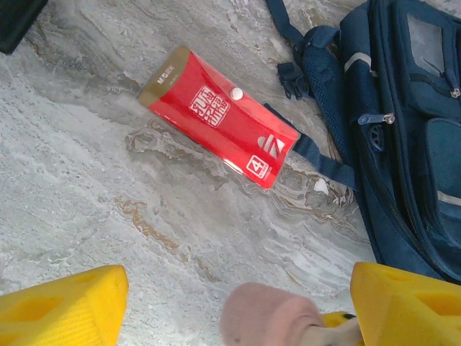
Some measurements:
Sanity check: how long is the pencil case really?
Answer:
Approximately 6.4 inches.
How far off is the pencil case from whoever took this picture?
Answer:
Approximately 11.4 inches.
